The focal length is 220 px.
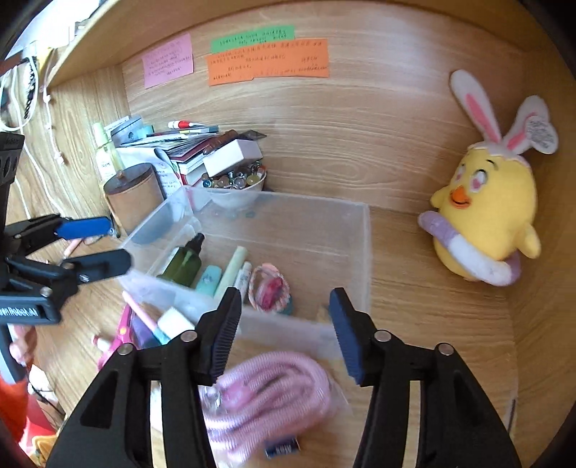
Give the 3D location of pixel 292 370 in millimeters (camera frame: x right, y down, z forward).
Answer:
(7, 108, 159)

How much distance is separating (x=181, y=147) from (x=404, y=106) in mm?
338

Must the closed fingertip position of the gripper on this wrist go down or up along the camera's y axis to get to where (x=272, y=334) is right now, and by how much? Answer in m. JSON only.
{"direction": "down", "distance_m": 0.040}

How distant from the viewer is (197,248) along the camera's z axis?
26.3 centimetres

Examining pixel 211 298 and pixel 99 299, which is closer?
pixel 211 298

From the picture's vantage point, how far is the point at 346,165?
1.104ft

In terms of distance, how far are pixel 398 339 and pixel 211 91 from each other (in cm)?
42.6

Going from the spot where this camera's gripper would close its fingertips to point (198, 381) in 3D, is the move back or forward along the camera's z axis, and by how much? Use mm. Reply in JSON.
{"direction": "back", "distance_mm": 68}

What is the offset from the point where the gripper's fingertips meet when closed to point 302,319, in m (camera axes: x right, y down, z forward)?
(0.018, 0.045, 0.089)

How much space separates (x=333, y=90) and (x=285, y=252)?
0.245 m

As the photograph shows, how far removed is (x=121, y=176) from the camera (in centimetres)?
26.8

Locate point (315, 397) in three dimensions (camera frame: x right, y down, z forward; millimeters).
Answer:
(24, 120, 136)

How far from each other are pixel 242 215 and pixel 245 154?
9.4 cm

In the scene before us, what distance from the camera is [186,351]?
66 millimetres

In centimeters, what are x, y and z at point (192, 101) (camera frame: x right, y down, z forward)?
(-17.3, -26.2, 34.0)

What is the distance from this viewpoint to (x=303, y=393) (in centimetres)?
14.3

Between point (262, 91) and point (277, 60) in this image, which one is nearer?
point (277, 60)

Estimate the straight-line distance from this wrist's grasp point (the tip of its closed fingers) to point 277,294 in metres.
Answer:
0.084

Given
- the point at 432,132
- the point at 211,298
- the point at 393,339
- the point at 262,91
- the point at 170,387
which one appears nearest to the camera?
the point at 170,387

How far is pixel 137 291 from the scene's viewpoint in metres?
0.214

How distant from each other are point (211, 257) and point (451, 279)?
1.086 feet

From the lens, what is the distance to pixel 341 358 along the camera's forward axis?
179 millimetres

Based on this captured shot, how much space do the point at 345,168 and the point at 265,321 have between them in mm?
280

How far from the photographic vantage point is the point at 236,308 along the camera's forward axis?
10.4 centimetres

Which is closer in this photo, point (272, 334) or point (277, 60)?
point (272, 334)

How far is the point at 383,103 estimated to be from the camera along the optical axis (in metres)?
0.251

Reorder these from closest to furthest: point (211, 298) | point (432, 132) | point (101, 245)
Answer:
point (211, 298) → point (432, 132) → point (101, 245)
